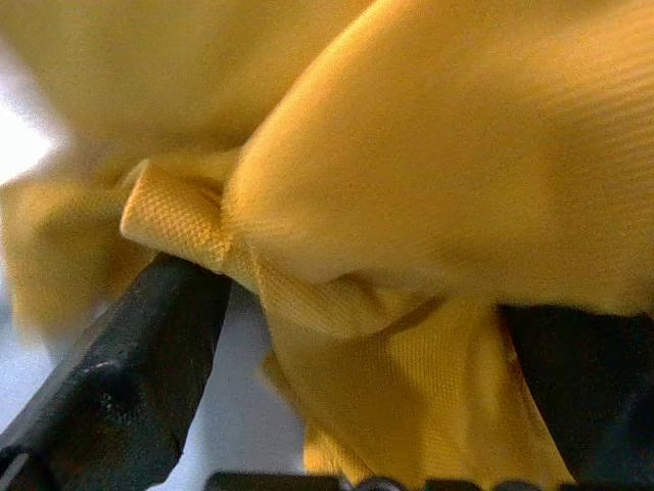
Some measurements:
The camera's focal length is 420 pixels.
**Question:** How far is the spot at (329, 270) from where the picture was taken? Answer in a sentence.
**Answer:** That's 6.3 cm.

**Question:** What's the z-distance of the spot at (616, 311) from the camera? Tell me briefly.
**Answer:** Estimated at 6.0 cm.

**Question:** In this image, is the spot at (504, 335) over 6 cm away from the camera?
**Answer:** Yes

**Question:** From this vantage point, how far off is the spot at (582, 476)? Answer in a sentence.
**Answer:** It's about 6.7 cm away.

